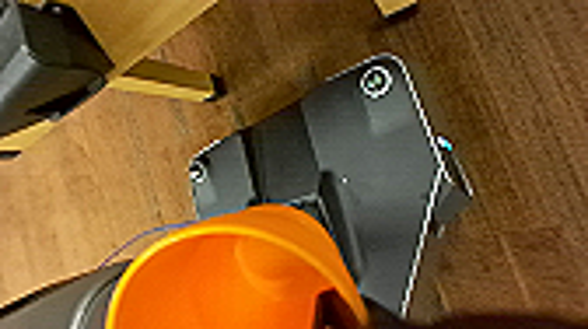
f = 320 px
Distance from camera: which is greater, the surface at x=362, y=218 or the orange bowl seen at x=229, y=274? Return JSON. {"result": "surface at x=362, y=218"}
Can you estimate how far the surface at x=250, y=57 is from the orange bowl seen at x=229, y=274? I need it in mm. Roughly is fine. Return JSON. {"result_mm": 1029}
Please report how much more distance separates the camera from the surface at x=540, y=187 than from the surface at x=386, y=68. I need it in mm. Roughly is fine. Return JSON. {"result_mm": 132}
